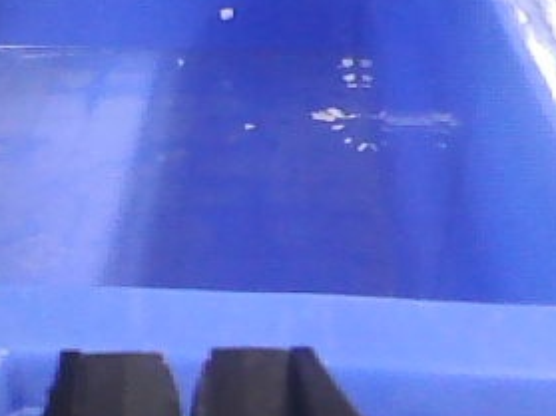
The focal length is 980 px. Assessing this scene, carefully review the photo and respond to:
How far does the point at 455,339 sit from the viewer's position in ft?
0.485

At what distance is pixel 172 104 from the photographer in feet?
1.789

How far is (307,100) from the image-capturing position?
1.810ft

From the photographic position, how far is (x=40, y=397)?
14.8 centimetres

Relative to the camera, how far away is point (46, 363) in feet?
0.468

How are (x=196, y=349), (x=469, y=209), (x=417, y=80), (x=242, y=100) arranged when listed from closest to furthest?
1. (x=196, y=349)
2. (x=469, y=209)
3. (x=417, y=80)
4. (x=242, y=100)

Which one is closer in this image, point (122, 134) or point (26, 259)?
point (26, 259)

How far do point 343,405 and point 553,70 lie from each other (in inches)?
5.93

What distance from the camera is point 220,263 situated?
433mm

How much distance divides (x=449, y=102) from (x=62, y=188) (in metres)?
0.218

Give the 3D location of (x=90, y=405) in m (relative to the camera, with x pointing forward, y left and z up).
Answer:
(0.098, 0.018, -0.019)

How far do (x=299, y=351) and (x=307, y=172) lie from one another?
0.386 m

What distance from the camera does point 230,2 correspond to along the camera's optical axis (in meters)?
0.587

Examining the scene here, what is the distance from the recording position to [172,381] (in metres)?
0.103

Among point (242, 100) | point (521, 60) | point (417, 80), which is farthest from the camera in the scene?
point (242, 100)

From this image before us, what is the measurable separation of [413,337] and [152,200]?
0.334m

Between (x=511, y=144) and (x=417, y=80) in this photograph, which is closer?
(x=511, y=144)

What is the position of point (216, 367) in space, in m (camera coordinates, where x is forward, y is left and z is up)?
(0.106, 0.007, -0.017)

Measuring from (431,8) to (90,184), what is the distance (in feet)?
0.648

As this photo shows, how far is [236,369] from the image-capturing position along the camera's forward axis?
10.5cm

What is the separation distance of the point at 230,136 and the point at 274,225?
0.268 feet

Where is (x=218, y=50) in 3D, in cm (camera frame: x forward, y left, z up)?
(60.0, 3.6, 9.7)

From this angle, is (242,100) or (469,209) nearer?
(469,209)
